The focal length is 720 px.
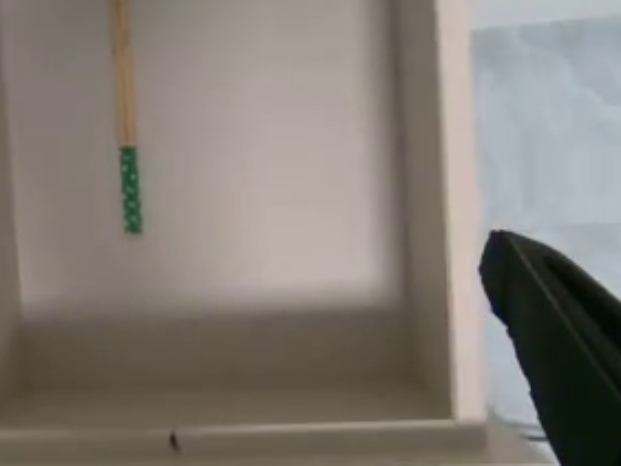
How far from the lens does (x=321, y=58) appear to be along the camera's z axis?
0.61m

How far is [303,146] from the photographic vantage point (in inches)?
23.73

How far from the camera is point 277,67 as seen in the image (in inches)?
23.94

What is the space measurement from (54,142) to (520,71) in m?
0.60

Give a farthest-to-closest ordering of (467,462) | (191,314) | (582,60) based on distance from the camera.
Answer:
(582,60)
(191,314)
(467,462)

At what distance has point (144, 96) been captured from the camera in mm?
604

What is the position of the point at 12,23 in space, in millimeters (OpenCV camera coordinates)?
(-249, -178, 579)

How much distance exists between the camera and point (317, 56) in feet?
2.00

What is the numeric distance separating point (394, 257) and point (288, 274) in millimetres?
85

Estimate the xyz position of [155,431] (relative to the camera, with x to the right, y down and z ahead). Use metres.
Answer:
(-0.099, 0.128, 0.450)

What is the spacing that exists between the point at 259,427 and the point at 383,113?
10.86 inches

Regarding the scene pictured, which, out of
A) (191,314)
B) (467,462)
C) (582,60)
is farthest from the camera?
(582,60)

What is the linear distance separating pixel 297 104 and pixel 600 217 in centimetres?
51.0

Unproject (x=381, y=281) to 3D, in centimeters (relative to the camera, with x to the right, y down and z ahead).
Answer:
(5.4, 4.0, 60.0)

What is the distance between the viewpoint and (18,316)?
575 millimetres

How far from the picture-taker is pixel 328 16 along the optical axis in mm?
610

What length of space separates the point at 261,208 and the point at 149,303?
124 millimetres

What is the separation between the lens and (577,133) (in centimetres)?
95.5

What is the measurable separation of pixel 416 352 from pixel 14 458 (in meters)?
0.30

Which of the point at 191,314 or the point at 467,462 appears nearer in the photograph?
the point at 467,462

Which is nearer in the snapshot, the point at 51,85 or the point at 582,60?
the point at 51,85

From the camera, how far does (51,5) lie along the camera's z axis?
0.59m
